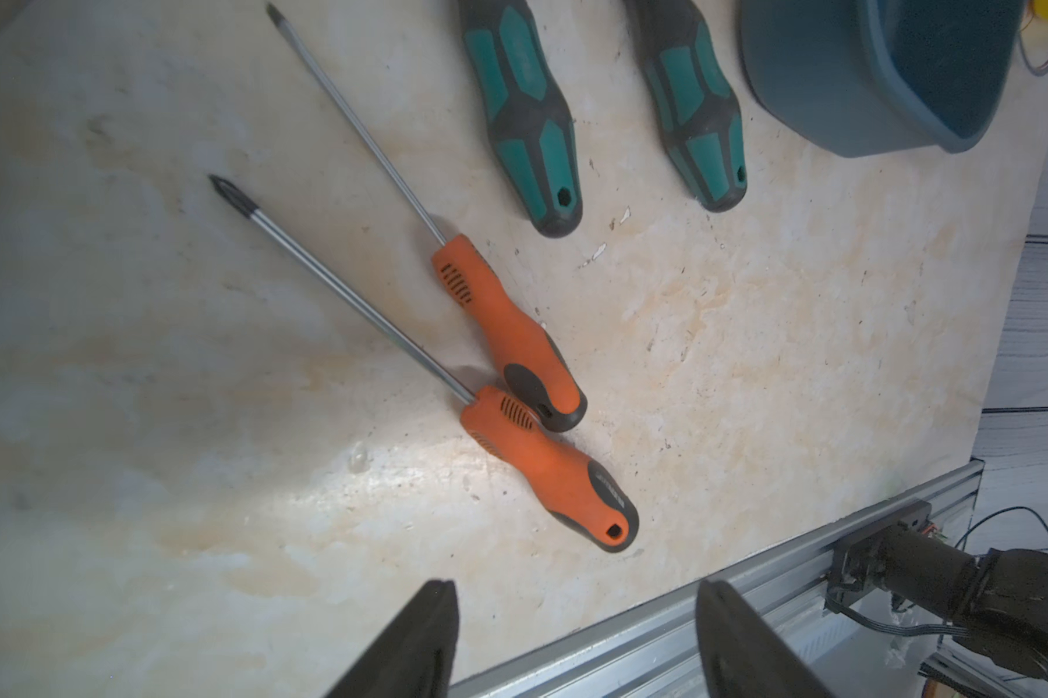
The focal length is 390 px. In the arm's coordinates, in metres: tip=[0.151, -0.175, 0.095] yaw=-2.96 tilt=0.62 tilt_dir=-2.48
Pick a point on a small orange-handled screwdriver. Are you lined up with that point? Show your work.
Small orange-handled screwdriver: at (577, 490)
Spot straight below the gripper: (458, 460)
Error right in the picture ≈ 0.041 m
Error up in the picture ≈ -0.012 m
Picture right, in the arm's axes = (cos(yaw), sin(yaw)) = (cos(-2.96), sin(-2.96)) = (-0.984, -0.181)
Picture up, in the arm's axes = (-sin(yaw), cos(yaw)) = (0.181, -0.984)
Move = error right * picture right + error up * picture up = 0.041 * (-0.984, -0.181) + (-0.012) * (0.181, -0.984) = (-0.043, 0.004) m
Goal = tip + move = (0.151, -0.175) + (-0.043, 0.004) = (0.108, -0.171) m
Length of the move = sqrt((-0.043)^2 + 0.004^2) = 0.043 m
Lined up (within 0.02 m)? 0.043 >= 0.02, so no
